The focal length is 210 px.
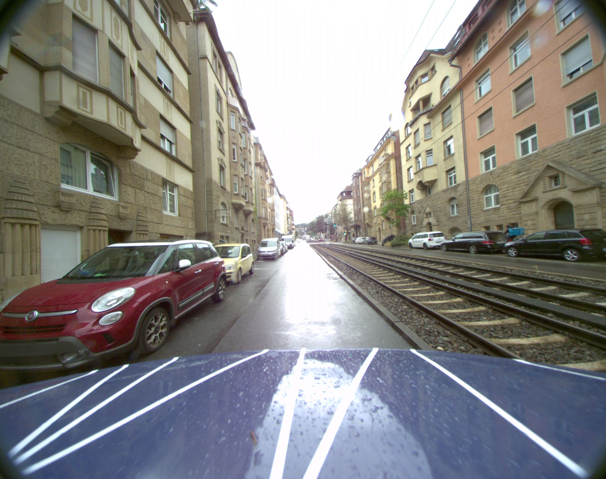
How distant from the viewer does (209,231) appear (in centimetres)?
1633

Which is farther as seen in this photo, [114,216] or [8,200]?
[114,216]

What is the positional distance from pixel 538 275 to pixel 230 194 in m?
20.8

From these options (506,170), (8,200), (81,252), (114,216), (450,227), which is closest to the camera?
(8,200)

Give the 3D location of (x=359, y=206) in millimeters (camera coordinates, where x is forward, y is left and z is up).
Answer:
(58906, -15433, 9654)

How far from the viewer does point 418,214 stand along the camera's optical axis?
29872 mm

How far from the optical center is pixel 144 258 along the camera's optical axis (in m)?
3.75

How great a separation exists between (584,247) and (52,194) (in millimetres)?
19069

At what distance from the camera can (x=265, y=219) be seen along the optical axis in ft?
122

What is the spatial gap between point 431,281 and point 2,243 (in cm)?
1162

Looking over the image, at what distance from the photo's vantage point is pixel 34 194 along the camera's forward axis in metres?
5.43

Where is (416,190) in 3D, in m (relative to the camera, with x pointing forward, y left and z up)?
(29.87, -15.84, 7.27)

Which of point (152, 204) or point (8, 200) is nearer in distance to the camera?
point (8, 200)

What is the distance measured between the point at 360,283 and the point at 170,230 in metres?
9.70

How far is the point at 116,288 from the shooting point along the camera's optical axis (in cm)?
309

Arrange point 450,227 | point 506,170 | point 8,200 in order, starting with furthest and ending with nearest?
point 450,227 > point 506,170 > point 8,200

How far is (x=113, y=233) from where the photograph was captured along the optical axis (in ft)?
25.5

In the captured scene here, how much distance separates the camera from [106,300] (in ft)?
8.98

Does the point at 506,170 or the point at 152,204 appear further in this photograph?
the point at 506,170

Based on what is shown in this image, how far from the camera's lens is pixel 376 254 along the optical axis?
19.5m

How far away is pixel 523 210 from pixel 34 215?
2483cm

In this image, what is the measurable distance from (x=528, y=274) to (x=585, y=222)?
9.78m

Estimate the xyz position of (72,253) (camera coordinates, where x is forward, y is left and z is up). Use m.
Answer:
(6.43, 7.00, -0.35)
